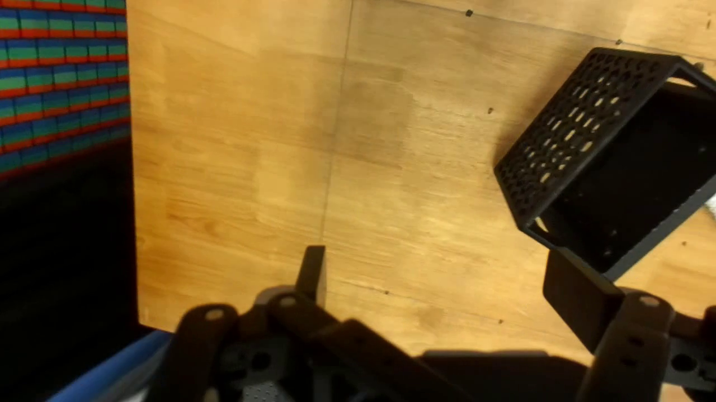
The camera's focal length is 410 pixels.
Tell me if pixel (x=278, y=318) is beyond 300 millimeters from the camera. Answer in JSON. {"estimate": false}
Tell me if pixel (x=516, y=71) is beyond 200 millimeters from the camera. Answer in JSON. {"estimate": true}
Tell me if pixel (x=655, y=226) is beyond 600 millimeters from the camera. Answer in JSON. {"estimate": false}
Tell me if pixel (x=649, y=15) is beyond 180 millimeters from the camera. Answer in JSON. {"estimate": true}
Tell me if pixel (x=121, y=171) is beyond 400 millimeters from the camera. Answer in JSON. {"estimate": true}
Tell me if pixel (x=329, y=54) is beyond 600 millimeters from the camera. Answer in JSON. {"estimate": false}
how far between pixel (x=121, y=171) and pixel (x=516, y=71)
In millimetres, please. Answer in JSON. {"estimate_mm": 670}
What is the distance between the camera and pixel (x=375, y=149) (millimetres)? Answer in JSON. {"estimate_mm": 417}
